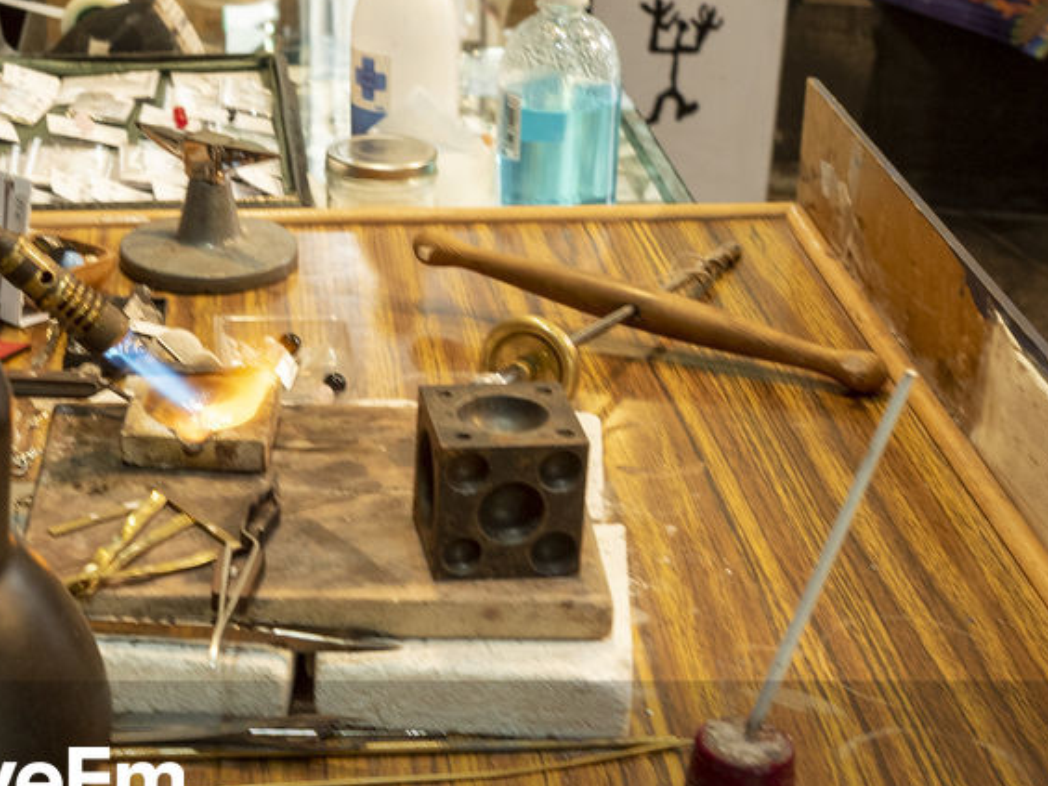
Give the depth of the soldering brick at 497,677 relative to the camera. I need it in cm. Format: JSON
Answer:
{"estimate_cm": 122}
How much distance separates the camera from the spot at 160,495? I need it in cm. Format: JSON
Answer:
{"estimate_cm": 131}
Compute the norm of the vector from the spot at 924,456 to the soldering brick at 497,677. I need it in cm. Format: JSON
Answer:
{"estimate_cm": 33}
Estimate the real-world distance between the spot at 179,454 and the spot at 160,495. I need it in cm. Format: JSON
Answer:
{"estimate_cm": 3}
Has the spot at 924,456 got more than 330 cm of space between it and the camera? Format: JSON
Answer:
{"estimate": false}
Estimate the camera's range to the spot at 179,454. I need it in cm. Format: JSON
Answer:
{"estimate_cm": 133}
What's the depth to the spot at 69,497? I need it in cm. Format: JSON
Answer:
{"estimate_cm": 132}
